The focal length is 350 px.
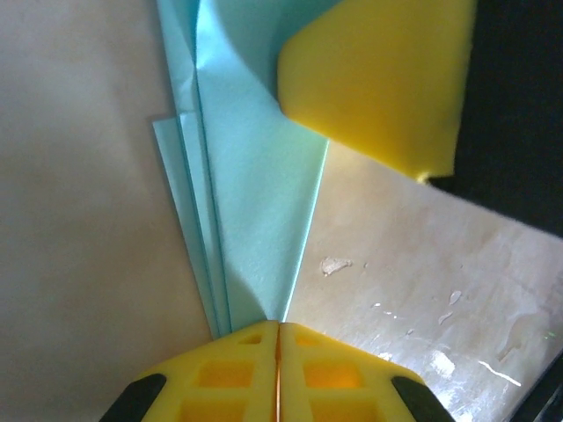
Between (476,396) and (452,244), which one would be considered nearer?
(452,244)

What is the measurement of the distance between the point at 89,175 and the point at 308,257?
0.189 feet

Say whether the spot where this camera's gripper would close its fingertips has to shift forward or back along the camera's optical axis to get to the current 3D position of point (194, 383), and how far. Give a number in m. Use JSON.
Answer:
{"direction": "back", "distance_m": 0.030}

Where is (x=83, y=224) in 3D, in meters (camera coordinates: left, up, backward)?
(0.035, -0.002, -0.062)

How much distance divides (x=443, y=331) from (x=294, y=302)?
0.094m

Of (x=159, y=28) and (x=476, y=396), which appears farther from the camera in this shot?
(x=476, y=396)

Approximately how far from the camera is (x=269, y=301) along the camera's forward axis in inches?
3.57

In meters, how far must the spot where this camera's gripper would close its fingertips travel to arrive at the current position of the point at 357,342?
0.038

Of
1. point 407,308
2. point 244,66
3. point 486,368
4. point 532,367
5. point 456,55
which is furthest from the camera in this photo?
point 532,367

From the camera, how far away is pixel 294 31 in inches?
2.93

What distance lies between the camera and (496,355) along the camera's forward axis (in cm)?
20.1

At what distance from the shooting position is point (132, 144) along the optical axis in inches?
2.49

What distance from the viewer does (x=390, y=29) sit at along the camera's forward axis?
0.158 ft

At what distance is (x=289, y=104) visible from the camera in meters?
0.070

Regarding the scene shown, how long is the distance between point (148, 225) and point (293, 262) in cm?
3.9

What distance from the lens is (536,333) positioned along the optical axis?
0.234 metres

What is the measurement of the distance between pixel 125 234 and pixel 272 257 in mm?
36

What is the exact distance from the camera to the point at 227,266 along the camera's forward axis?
0.263 ft

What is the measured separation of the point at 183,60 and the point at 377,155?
1.55 inches

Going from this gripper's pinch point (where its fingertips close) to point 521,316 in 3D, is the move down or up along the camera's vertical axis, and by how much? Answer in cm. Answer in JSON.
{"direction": "down", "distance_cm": 2.8}

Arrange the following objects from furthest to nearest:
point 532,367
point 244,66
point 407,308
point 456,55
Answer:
point 532,367, point 407,308, point 244,66, point 456,55

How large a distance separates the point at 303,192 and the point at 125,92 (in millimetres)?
46

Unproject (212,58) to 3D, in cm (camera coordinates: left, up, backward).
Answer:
(1.2, 3.0, -6.6)

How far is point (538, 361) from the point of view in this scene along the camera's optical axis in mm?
254

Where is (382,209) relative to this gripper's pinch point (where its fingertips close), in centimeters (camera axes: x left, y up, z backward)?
(-3.2, 3.6, -1.4)

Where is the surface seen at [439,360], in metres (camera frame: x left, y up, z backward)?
(-0.076, -0.068, -0.159)

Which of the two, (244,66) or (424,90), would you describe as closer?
(424,90)
